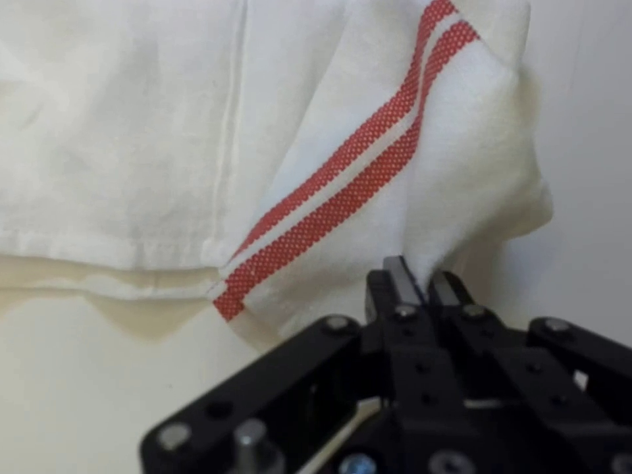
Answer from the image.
Q: Is point (83, 424) at less than 32 cm from the camera?
A: Yes
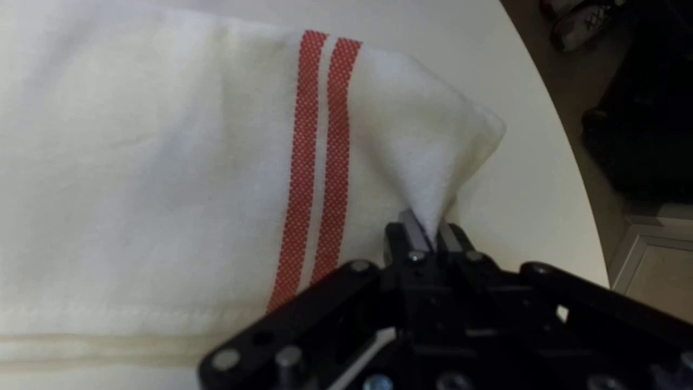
Q: Is point (627, 202) at less than 100 cm from the camera?
A: No
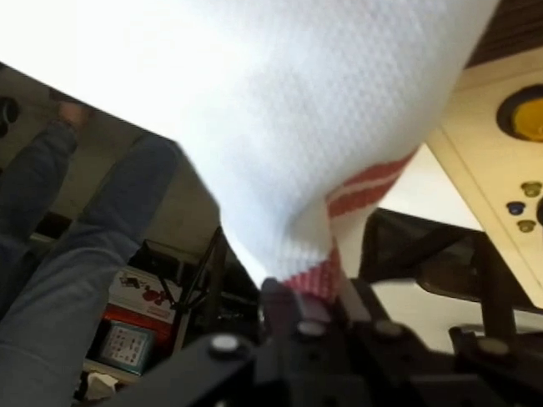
Q: Is point (206, 224) at less than 90 cm from the camera?
A: No
